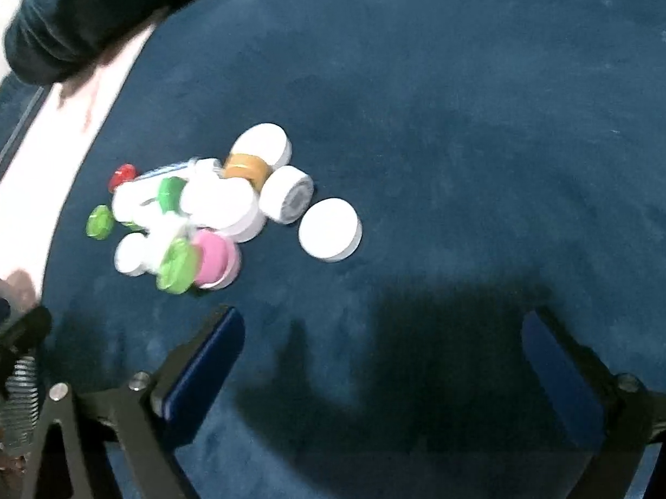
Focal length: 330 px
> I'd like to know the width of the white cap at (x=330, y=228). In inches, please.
1.2 inches wide.
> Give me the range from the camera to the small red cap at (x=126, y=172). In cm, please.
21.6 centimeters or so.
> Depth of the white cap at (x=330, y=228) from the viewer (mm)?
Estimated at 150 millimeters.
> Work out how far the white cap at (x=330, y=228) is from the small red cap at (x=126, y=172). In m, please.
Roughly 0.204 meters in a straight line.
